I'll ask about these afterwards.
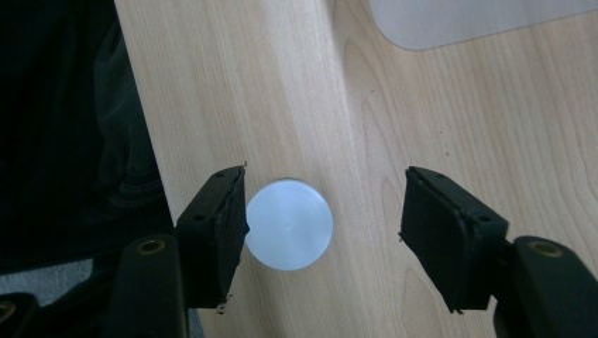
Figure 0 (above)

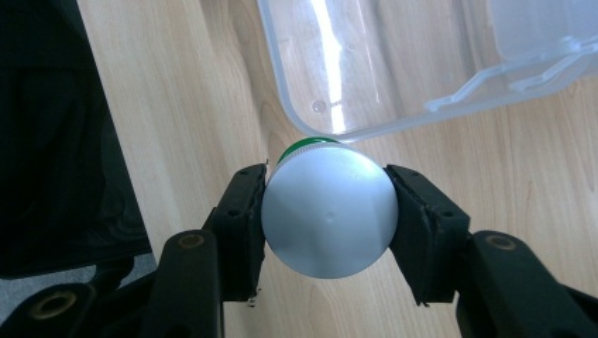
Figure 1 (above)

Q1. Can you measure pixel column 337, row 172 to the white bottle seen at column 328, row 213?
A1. Approx. 12 mm

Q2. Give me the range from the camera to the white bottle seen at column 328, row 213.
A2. Approx. 87 mm

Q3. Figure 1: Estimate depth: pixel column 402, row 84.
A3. Approx. 279 mm

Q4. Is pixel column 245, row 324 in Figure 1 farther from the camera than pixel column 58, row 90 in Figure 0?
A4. Yes

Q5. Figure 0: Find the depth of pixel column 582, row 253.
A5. Approx. 196 mm

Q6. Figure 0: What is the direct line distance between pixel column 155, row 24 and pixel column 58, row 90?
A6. Approx. 119 mm

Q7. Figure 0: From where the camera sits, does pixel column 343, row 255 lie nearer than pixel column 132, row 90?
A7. Yes

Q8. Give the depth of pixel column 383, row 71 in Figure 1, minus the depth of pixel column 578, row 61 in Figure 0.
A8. 82 mm

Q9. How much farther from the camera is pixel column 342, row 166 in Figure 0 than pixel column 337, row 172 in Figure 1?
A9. 104 mm

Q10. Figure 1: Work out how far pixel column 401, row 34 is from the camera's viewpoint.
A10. Approx. 275 mm

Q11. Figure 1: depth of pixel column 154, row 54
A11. Approx. 268 mm

